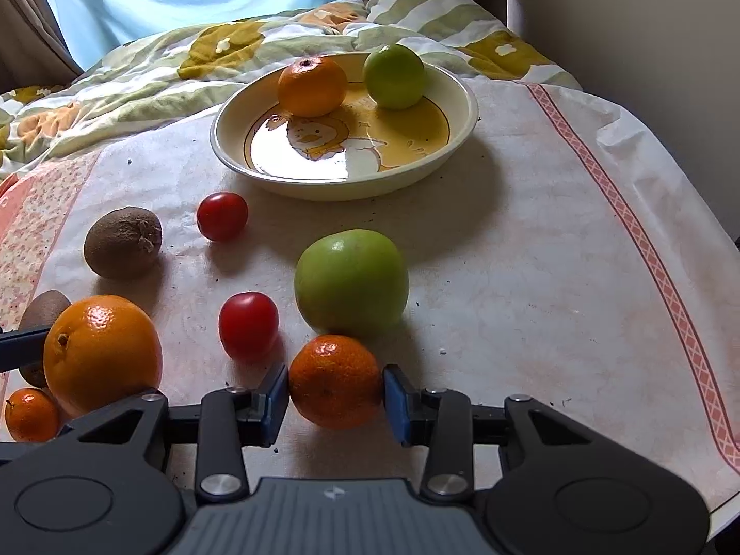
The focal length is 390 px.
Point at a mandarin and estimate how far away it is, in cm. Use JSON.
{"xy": [335, 381], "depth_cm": 12.9}
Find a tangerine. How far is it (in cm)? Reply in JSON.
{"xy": [311, 86], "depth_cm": 27.6}
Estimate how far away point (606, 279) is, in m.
0.190
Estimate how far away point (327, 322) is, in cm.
17.1
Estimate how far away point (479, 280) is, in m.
0.203
